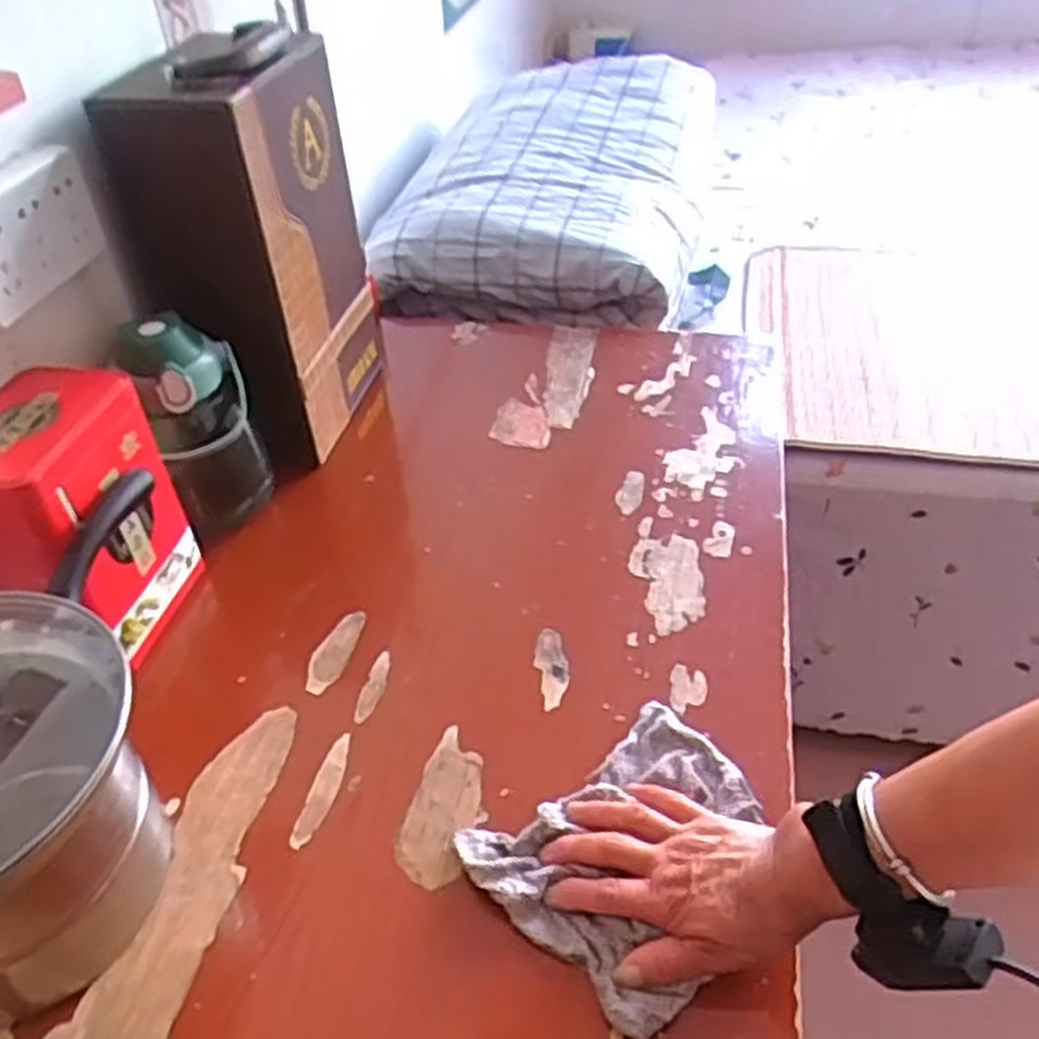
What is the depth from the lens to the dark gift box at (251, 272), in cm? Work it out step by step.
Edge pixels: (196, 34), (306, 470)
Physical size parallel to the image plane ≈ 42.6 cm
Apparent size = √((306 − 196)² + (470 − 34)²) = 450 px
Focal length ≈ 910 px
Depth = focal length × physical size ÷ apparent size = 910 × 42.6 ÷ 450 = 86.1 cm
